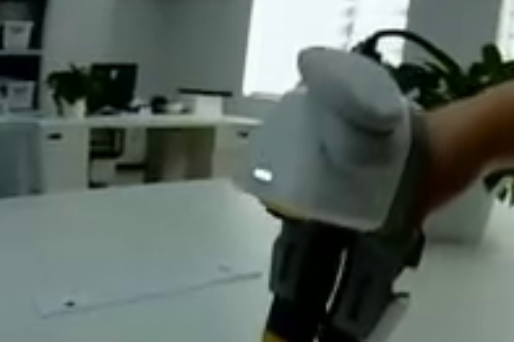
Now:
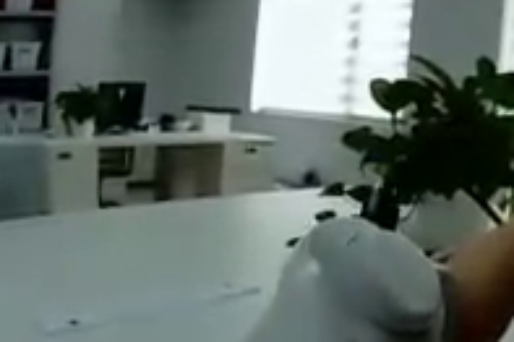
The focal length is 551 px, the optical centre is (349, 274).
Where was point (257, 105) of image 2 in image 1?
[249, 89]
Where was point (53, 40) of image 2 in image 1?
[46, 20]
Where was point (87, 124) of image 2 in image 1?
[78, 104]
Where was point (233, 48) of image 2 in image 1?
[227, 31]
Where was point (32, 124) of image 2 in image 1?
[22, 103]
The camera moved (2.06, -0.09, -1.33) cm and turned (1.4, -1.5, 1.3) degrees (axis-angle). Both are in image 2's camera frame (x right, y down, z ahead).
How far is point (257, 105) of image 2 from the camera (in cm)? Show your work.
In image 1: (249, 89)
Lens distortion: too large to triangulate
Depth ≈ 402.3 cm
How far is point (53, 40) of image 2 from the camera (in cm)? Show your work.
In image 1: (46, 20)
Lens distortion: too large to triangulate
Depth ≈ 361.6 cm
